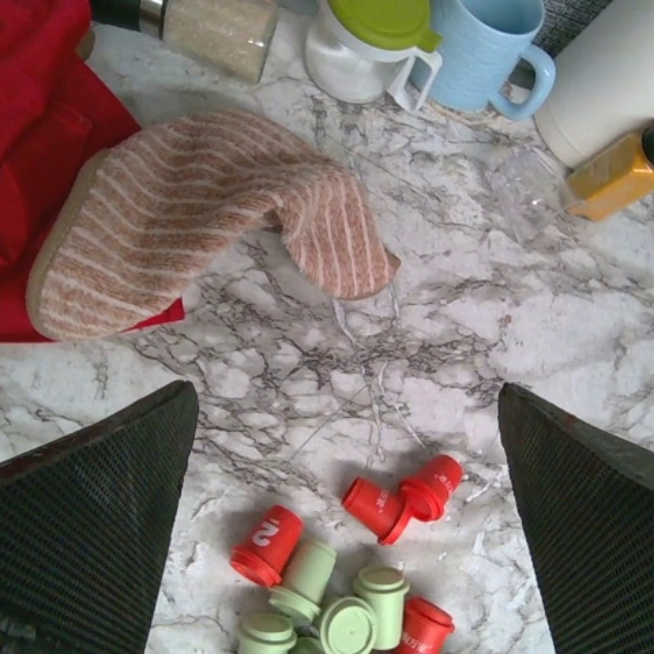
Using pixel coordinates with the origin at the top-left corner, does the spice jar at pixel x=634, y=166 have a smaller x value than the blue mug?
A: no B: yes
A
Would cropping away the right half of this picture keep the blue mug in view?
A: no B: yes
A
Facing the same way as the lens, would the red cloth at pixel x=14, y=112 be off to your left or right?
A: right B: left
B
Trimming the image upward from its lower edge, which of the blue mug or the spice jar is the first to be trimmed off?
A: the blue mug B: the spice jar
B
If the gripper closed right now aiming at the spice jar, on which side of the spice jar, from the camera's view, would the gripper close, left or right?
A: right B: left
B
